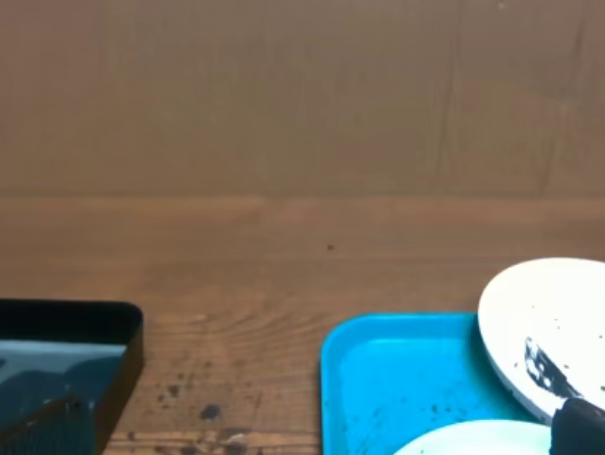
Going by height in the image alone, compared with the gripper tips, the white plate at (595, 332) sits higher.
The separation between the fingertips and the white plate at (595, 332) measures 13.4 inches.
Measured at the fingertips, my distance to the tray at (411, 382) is 9.9 inches.
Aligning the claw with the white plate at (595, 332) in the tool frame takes 8.2 inches to the right and 5.6 inches down.
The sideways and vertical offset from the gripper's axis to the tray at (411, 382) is 2.5 inches to the right and 6.1 inches down.
